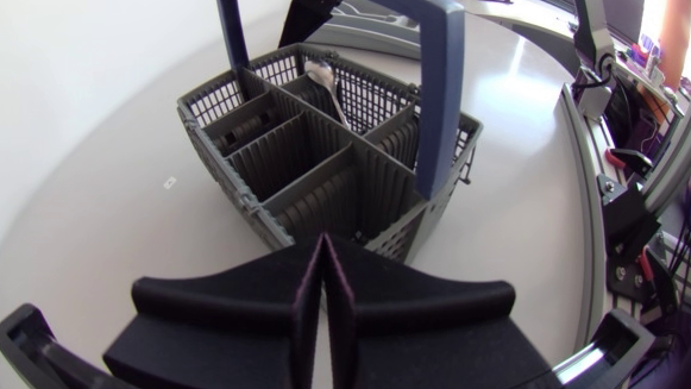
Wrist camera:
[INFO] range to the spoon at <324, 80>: 9.3 in
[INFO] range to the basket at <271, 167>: 8.4 in
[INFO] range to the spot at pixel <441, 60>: 3.8 in
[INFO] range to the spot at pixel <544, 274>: 8.3 in
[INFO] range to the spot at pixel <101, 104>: 15.9 in
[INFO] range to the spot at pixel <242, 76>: 9.5 in
